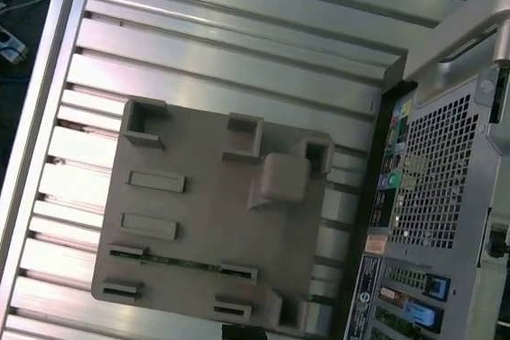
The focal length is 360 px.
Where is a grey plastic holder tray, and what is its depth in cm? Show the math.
Location: (214, 208)
Endpoints: (108, 195), (317, 233)
Span in the image = sqrt((317 - 108)**2 + (233 - 195)**2) = 212 px
Actual span ~ 21.4 cm
Distance from the camera = focal length * actual span / span in the image = 360 * 21.4 / 212 = 36.3 cm
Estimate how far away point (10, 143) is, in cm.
116.4
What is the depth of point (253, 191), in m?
0.36
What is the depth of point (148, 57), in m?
0.37
